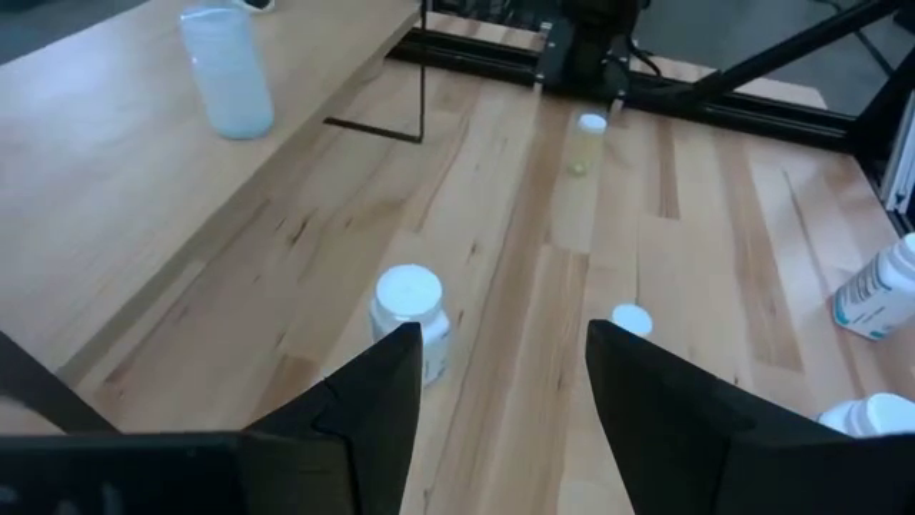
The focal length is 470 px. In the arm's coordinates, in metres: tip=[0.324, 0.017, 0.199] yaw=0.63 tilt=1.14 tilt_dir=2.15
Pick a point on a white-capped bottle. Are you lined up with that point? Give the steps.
White-capped bottle: pixel (411, 309)
Going straight down, the gripper lands: below the image
Error right in the image ≈ -0.028 m
Error up in the image ≈ 0.104 m
Image right, in the arm's axes = (cos(yaw), sin(yaw)) = (cos(0.63), sin(0.63)) = (0.808, 0.589)
Image up, in the arm's axes = (-sin(yaw), cos(yaw)) = (-0.589, 0.808)
Move = error right * image right + error up * image up = -0.028 * (0.808, 0.589) + 0.104 * (-0.589, 0.808) = (-0.084, 0.068) m
Goal = tip + move = (0.324, 0.017) + (-0.084, 0.068) = (0.240, 0.085) m
Distance to move = sqrt((-0.084)^2 + 0.068^2) = 0.108 m
Lined up (within 0.02 m)? 0.108 >= 0.02, so no
